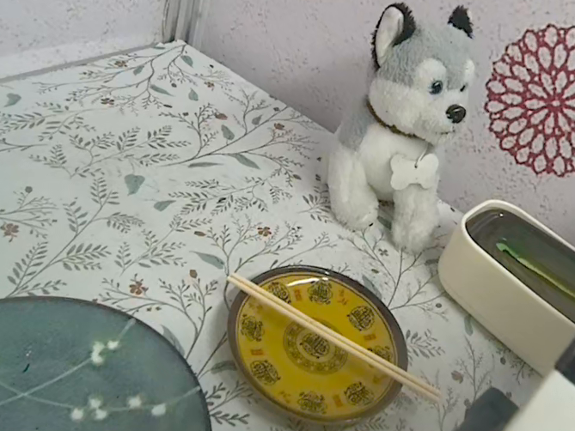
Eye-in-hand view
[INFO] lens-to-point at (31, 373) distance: 0.412 m.
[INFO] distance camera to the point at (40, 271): 0.501 m.
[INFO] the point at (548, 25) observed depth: 0.596 m.
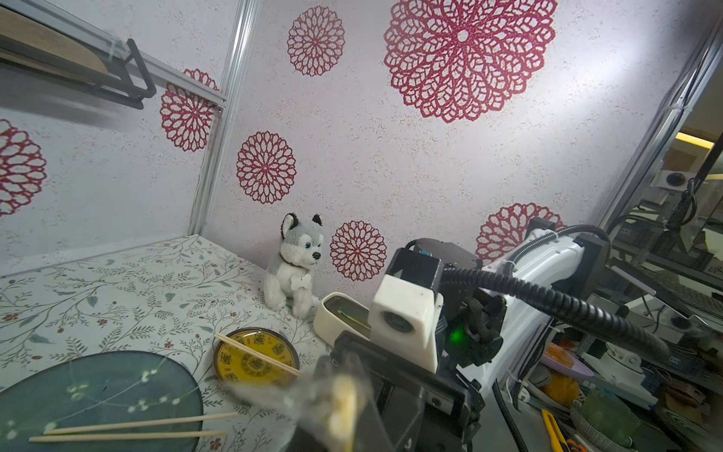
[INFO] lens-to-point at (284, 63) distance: 0.741 m.
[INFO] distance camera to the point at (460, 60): 0.624 m.
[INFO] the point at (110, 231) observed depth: 0.598 m.
